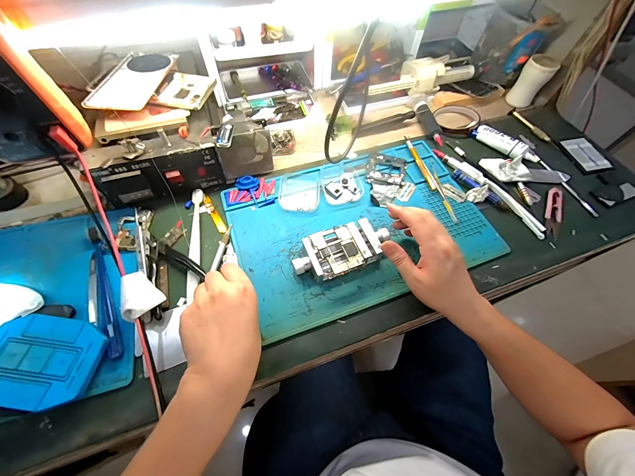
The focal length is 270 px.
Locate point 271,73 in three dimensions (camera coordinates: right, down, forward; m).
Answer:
(-0.101, -0.358, 0.587)

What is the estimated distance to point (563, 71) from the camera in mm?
498

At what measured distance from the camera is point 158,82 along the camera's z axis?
1.213 feet

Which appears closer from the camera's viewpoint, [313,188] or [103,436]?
[103,436]

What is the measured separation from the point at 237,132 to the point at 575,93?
609mm

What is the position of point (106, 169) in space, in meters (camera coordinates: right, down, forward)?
(-0.267, -0.086, 0.342)

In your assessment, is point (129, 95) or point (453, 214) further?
point (453, 214)

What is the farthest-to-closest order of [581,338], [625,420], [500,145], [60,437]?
[581,338] → [500,145] → [625,420] → [60,437]

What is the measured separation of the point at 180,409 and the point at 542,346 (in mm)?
402

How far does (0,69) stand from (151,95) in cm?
16.5

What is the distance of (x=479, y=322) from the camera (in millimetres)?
310

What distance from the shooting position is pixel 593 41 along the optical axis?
1.379ft

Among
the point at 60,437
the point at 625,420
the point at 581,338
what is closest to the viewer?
the point at 60,437

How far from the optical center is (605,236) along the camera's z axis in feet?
1.325

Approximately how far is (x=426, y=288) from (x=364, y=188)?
7.48 inches

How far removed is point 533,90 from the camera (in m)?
0.539

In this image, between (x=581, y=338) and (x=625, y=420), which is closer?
(x=625, y=420)

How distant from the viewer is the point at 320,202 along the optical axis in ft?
1.397

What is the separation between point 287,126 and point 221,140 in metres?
0.176

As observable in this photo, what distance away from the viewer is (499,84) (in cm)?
57.9

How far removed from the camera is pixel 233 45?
472 millimetres

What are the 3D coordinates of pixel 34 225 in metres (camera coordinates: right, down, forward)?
(-0.402, -0.018, 0.383)

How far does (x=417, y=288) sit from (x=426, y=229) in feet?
0.236
